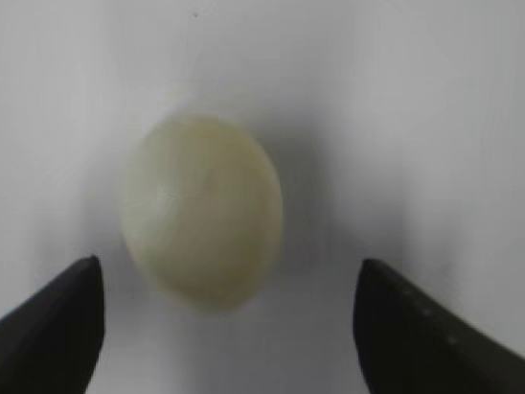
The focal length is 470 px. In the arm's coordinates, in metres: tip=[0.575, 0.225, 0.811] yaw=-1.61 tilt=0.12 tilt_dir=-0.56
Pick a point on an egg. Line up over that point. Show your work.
Egg: pixel (201, 225)
Going straight down, the gripper lands at: (229, 298)
Error right in the image: about -0.008 m
Error up in the image: about 0.021 m
Image right, in the arm's axes = (cos(yaw), sin(yaw)) = (cos(-1.61), sin(-1.61)) = (-0.039, -0.999)
Image up, in the arm's axes = (-sin(yaw), cos(yaw)) = (0.999, -0.039)
Move = error right * image right + error up * image up = -0.008 * (-0.039, -0.999) + 0.021 * (0.999, -0.039) = (0.021, 0.007) m
New position = tip + move = (0.575, 0.225) + (0.021, 0.007) = (0.596, 0.232) m
Distance to move = sqrt(0.021^2 + 0.007^2) = 0.022 m
Lined up to begin with (within 0.02 m)? 0.022 >= 0.02, so no
